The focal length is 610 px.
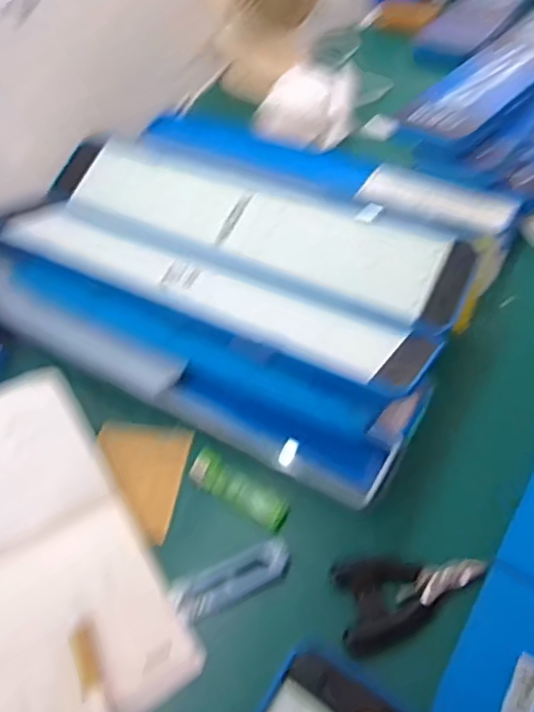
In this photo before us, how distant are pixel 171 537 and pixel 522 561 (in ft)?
0.766

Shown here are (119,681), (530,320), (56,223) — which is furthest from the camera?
(56,223)

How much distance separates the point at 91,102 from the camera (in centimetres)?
63.7

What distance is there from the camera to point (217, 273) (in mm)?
530

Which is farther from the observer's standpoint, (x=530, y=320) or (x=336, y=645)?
(x=530, y=320)

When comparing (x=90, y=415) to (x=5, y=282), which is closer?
(x=90, y=415)

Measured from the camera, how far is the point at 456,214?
23.45 inches

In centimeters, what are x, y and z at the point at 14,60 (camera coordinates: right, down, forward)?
(-24.3, -28.4, 55.2)

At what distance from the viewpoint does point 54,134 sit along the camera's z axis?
2.014 feet

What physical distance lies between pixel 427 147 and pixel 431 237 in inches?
6.12

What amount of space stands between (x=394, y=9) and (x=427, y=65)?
5.53 inches

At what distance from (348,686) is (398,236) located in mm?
336

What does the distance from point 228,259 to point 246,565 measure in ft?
0.831

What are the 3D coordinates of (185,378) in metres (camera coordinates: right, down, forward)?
(-0.063, 0.016, 0.475)

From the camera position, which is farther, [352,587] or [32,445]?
[32,445]

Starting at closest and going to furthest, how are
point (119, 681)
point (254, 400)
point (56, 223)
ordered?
point (119, 681) → point (254, 400) → point (56, 223)

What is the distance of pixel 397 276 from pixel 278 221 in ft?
0.391

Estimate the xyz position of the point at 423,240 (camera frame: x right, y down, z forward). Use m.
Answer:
(0.136, -0.101, 0.521)

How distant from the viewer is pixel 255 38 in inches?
28.46

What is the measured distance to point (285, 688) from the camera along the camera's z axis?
38.6 centimetres

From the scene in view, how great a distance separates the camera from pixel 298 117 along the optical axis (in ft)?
2.256

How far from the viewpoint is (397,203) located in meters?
0.616

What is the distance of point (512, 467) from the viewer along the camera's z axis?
45.0 cm
